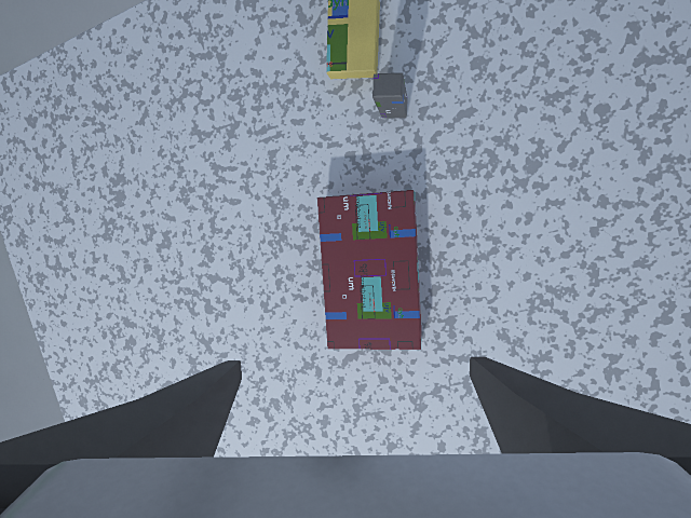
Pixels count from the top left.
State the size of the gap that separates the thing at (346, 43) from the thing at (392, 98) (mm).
16
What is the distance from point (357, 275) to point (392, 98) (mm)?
116
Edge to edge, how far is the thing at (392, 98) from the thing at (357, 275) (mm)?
53
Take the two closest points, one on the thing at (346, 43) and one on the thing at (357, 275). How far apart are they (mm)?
83
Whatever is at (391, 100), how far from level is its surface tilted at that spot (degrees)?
88
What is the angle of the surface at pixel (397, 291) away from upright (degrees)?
90
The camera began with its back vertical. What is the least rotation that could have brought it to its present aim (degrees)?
77
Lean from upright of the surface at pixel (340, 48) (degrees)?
90
